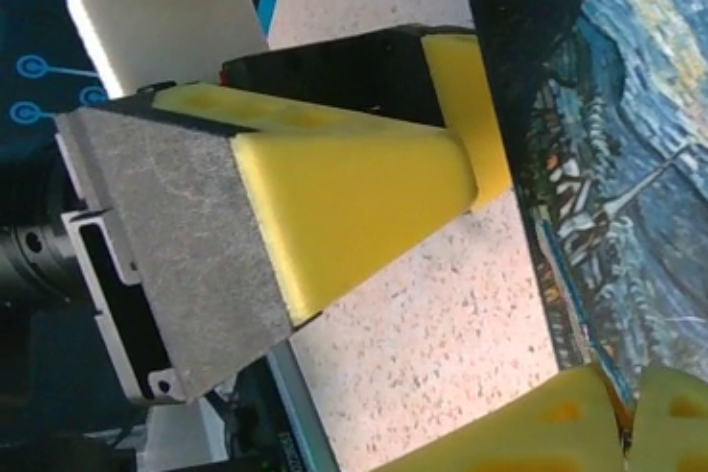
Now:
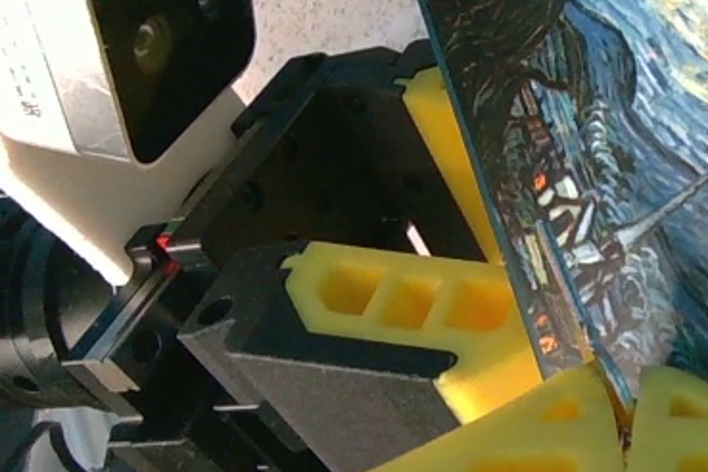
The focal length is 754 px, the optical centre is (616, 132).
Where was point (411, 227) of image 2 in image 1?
hidden
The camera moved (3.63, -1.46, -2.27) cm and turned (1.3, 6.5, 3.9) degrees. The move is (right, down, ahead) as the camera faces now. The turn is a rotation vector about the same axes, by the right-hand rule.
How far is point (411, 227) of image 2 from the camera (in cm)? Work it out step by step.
Match in image 1: hidden, so can't triangulate
Depth by eye ≈ 20.1 cm
